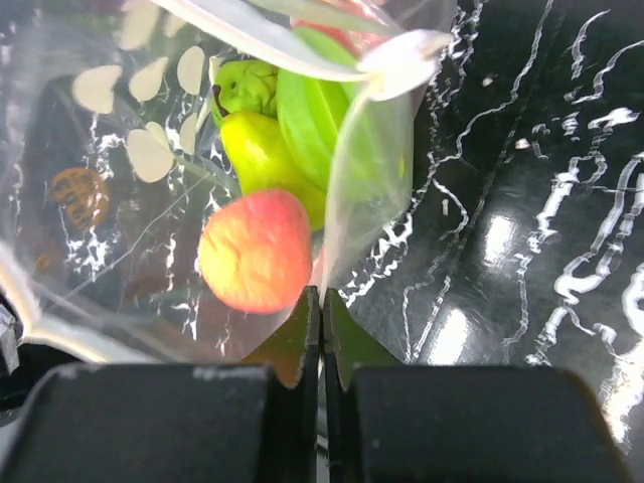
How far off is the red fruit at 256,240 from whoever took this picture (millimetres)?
200
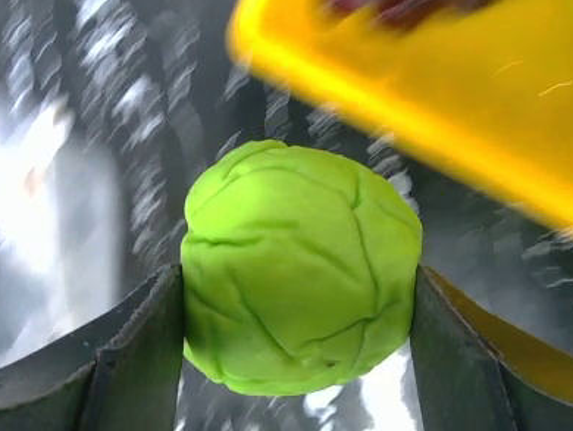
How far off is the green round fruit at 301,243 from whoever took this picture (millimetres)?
129
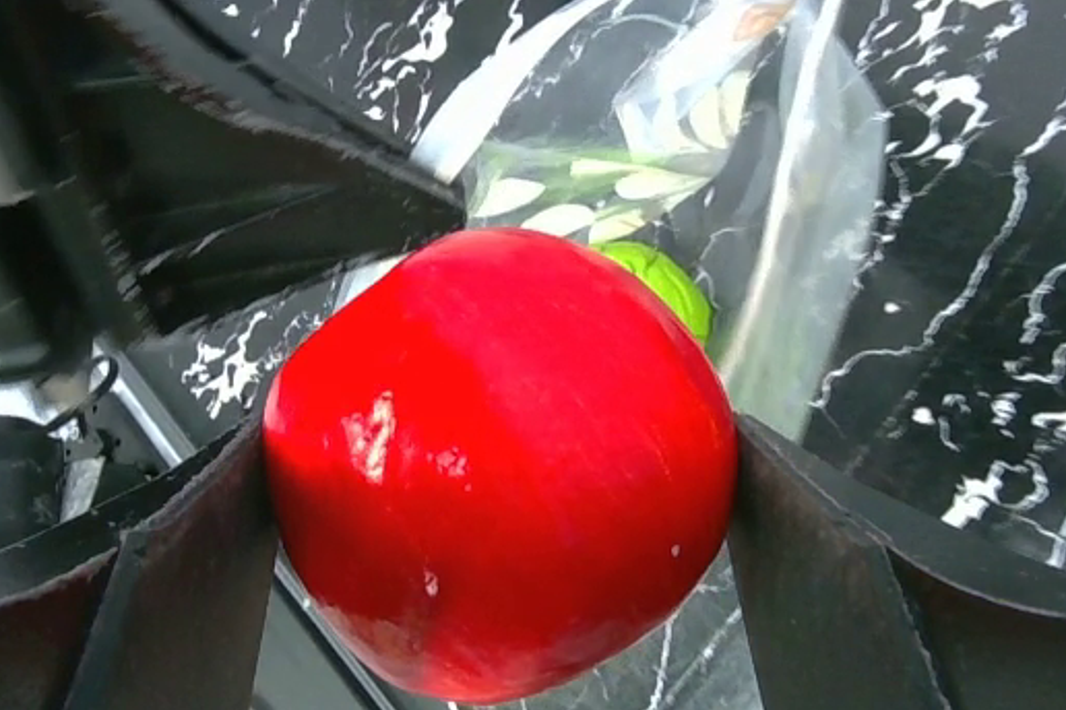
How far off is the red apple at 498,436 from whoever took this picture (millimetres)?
110
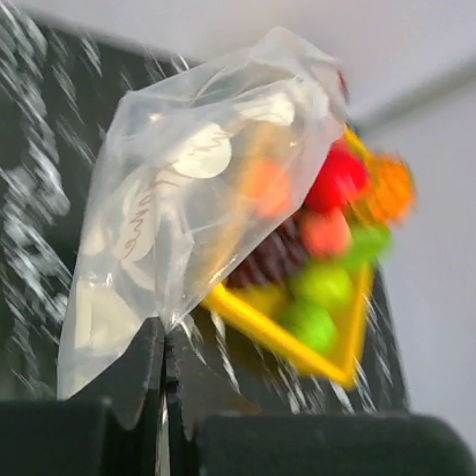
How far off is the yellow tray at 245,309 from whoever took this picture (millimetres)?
479
